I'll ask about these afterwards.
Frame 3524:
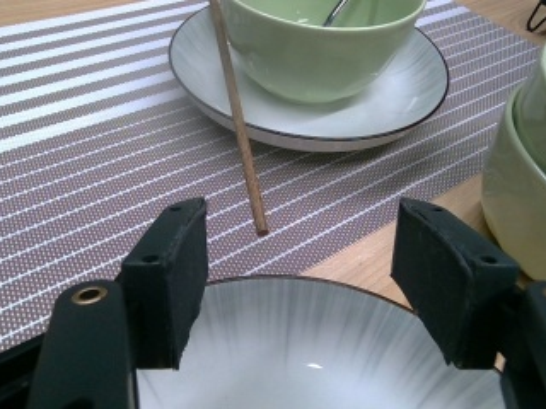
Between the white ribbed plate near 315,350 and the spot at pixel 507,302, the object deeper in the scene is the white ribbed plate near 315,350.
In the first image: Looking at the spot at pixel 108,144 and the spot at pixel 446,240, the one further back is the spot at pixel 108,144.
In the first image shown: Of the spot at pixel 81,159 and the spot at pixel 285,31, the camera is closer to the spot at pixel 285,31.
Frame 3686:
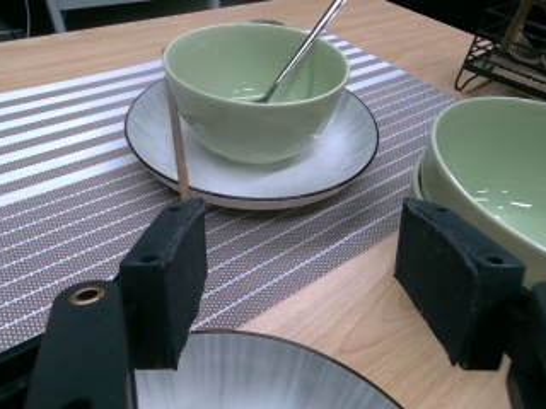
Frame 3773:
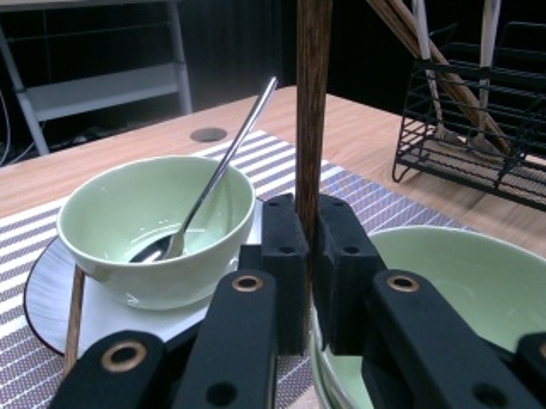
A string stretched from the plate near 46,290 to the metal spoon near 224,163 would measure 145 mm.
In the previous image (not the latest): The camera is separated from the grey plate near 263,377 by 145 mm.
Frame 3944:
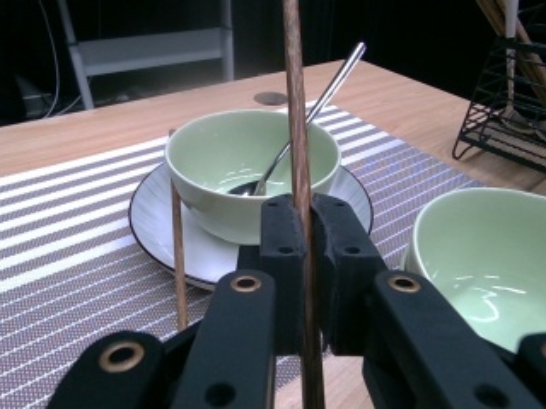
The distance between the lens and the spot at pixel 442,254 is 210 mm.
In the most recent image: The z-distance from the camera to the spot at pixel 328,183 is 237 mm.
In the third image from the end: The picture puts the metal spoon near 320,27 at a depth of 272 mm.
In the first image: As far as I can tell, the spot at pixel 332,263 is 181 mm from the camera.
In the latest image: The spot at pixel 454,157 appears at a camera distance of 407 mm.
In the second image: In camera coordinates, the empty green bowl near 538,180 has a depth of 213 mm.
